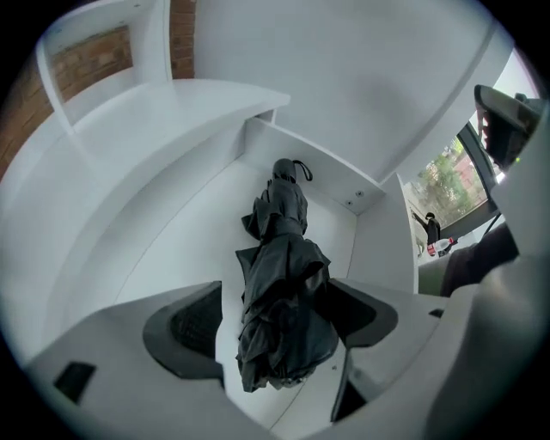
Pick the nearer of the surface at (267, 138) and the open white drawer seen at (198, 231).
the open white drawer seen at (198, 231)
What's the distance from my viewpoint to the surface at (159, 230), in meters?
0.154 m
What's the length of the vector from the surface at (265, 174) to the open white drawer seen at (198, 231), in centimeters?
16.0 cm
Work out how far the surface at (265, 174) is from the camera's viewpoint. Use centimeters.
24.8 cm
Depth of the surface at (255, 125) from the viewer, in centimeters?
21.0 cm
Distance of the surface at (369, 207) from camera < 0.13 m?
no
